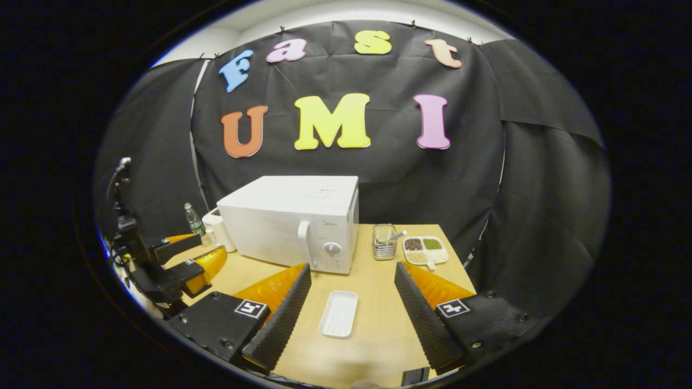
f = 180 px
Q: Estimate how far from the lens the point at (x=406, y=243) is.
A: Roughly 0.605 meters from the viewpoint.
Q: depth from camera for the point at (x=464, y=118)
A: 0.612 meters, roughly.
Q: what depth is the point at (x=216, y=191) at
A: That's 0.939 meters.
Q: How far does the point at (x=340, y=328) lie from the point of view of this shot?
A: 0.286 meters or so.
